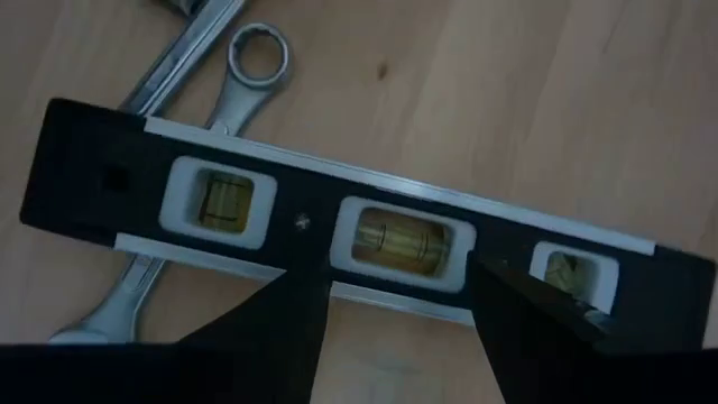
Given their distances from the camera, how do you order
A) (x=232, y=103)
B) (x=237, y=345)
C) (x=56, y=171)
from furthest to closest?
(x=232, y=103), (x=56, y=171), (x=237, y=345)

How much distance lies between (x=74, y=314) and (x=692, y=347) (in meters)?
0.206

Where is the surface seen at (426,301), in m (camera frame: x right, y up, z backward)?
(0.020, -0.029, -0.109)

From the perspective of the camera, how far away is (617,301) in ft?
0.383

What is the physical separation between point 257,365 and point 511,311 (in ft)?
0.175

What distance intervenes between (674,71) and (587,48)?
0.035 meters

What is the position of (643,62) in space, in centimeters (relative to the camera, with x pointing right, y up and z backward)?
(10.5, 5.3, -13.4)

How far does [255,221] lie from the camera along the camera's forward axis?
104 mm

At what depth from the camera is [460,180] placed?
0.421 ft

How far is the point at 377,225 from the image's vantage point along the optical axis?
11.1cm

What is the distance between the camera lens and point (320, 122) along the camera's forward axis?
12.5 cm

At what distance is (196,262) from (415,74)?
94 millimetres

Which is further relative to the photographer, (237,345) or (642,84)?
(642,84)

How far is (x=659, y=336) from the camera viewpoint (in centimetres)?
11.8

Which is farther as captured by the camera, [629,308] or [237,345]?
[629,308]

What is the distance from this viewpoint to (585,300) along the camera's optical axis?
0.118 metres

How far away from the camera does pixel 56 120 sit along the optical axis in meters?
0.101

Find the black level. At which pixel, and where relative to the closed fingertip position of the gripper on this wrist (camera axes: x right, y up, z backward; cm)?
[338,240], offset (-1.7, 0.9, 0.4)
